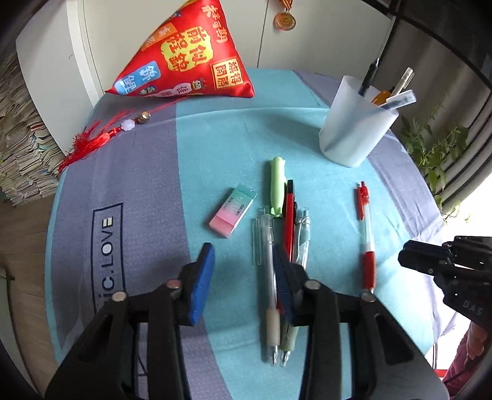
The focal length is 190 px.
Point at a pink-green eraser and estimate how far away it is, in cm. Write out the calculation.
Location: (232, 212)
Endpoints: (217, 232), (246, 188)
Apparent size = √((246 - 217)² + (232 - 188)²) = 53 px
Physical size ≈ 4.7 cm
Depth = focal length × physical size / apparent size = 190 × 4.7 / 53 = 16.8 cm
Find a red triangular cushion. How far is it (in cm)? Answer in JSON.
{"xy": [184, 58], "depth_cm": 17.2}
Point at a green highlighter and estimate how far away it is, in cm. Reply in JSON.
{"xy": [276, 191], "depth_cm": 17.3}
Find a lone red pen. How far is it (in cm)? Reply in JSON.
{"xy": [369, 240], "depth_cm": 16.7}
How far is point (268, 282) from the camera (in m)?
0.138
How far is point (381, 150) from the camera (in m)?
0.249
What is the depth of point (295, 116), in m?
0.253
